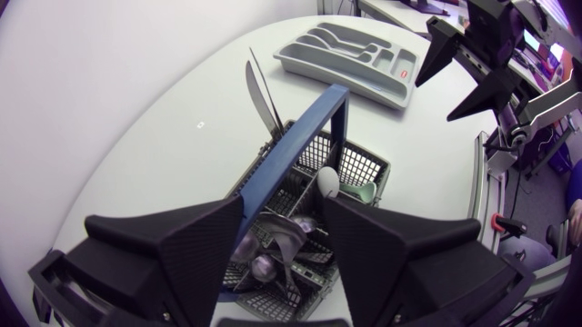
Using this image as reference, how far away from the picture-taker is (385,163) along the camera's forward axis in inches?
8.78

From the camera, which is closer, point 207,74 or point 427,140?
point 427,140

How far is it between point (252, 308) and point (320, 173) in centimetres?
16.3

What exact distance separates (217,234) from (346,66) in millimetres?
520

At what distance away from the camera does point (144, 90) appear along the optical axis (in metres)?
0.548

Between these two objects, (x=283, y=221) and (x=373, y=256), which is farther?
(x=283, y=221)

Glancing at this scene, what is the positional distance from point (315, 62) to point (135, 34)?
553mm

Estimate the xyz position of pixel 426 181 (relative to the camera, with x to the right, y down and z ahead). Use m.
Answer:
(0.269, 0.062, 0.313)

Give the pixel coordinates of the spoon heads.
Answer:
(276, 244)

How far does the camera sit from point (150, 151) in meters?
0.455

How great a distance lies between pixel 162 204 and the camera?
36.5 cm

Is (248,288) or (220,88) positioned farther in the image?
(220,88)

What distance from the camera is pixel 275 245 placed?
0.195m

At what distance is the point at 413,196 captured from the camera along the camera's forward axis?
0.995 ft

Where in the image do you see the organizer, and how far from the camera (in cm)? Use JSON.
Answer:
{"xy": [350, 59], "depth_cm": 46.5}

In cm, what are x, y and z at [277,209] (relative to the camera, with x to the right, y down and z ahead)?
(-0.8, 9.9, 32.3)

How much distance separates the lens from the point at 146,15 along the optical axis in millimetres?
429

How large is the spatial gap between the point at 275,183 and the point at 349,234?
0.059 meters

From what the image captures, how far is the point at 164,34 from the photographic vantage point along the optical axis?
1.688 ft
